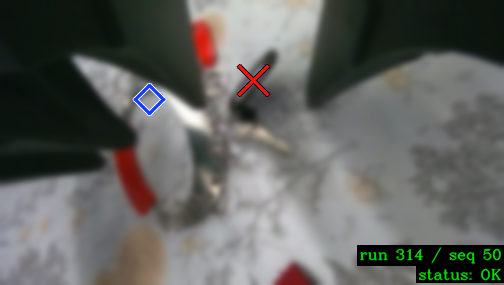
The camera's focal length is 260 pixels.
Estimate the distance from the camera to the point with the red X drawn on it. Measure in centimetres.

15.7

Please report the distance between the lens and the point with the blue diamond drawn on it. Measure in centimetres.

21.1

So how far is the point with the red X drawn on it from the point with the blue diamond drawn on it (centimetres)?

10.2

